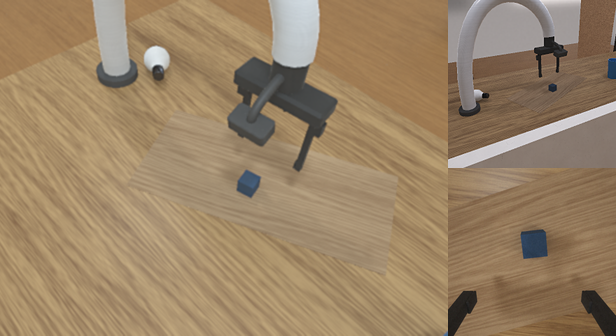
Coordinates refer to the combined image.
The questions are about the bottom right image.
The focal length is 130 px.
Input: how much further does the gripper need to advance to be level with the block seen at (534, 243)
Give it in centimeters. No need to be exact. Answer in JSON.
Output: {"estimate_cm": 5}
